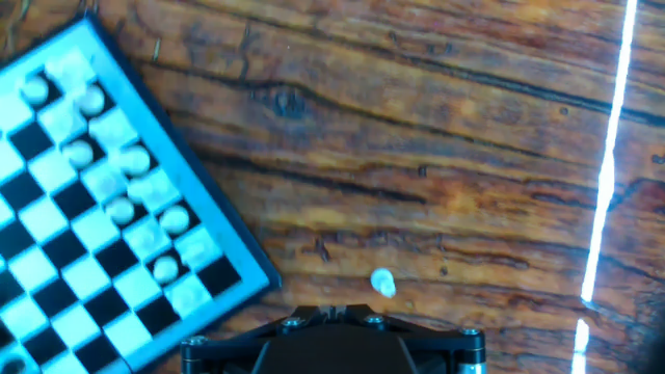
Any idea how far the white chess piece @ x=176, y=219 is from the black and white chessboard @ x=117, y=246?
About 3.9cm

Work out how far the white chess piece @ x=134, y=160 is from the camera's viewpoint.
About 29.2cm

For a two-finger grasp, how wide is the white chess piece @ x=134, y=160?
About 2.1cm

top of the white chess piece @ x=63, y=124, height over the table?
About 1.7cm

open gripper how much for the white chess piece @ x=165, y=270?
About 1.6cm

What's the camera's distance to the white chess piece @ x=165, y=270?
About 29.6cm

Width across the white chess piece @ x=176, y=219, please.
About 1.6cm

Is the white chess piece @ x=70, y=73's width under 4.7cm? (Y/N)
Y

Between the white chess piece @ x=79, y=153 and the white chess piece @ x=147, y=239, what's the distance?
About 6.7cm

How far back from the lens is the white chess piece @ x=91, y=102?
About 28.9cm

